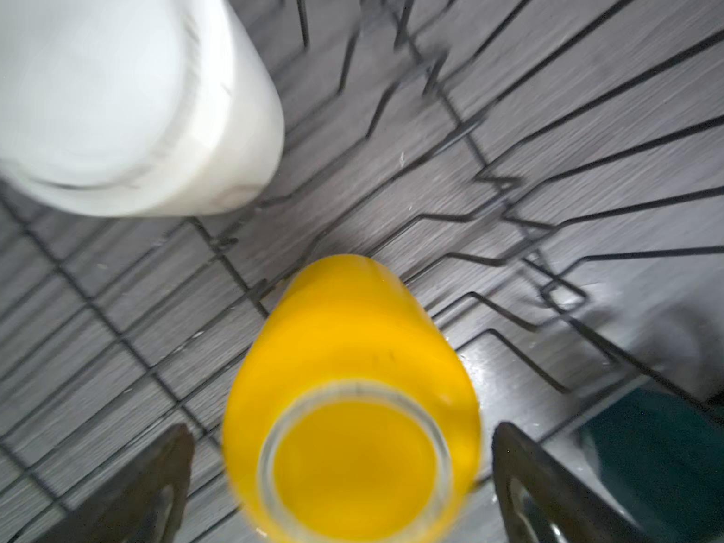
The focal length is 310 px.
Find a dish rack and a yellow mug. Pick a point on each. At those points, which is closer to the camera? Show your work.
Dish rack: at (511, 192), depth ~ 19.0 cm
Yellow mug: at (350, 423), depth ~ 7.4 cm
Compare the depths: 7.4 < 19.0
Closer: yellow mug
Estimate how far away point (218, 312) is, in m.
0.20
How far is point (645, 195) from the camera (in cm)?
19.4
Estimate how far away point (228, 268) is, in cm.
19.2
